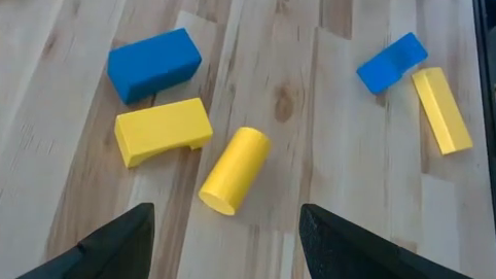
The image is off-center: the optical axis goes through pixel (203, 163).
Tell me the x, y and z of the yellow bar as seen from the camera, in millimeters, with x right, y down, z forward. -> (-26, -21, 220)
how far is the yellow cylinder from the camera along each axis (x right, y down, z forward)? give three numbers in millimeters. -> (21, 5, 231)
